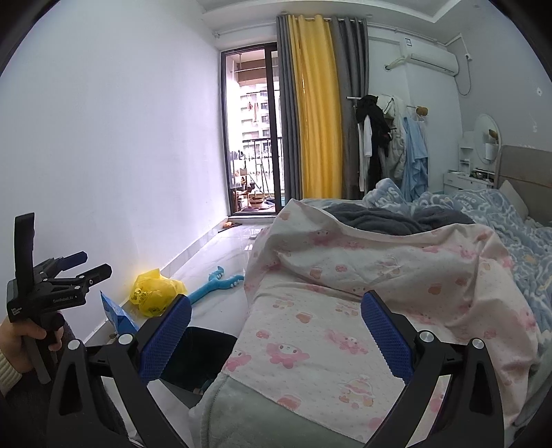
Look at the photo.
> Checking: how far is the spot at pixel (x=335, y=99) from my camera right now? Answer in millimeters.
1757
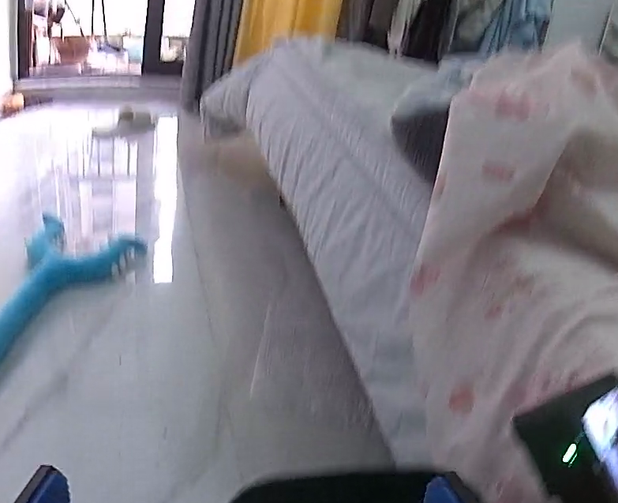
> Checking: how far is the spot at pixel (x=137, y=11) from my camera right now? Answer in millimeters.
2494
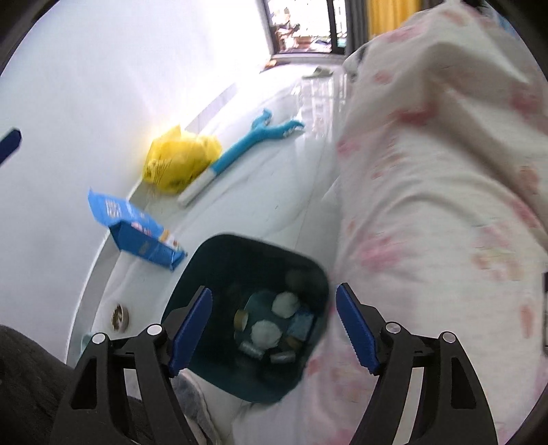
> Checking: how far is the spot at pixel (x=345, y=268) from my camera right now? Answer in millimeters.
229
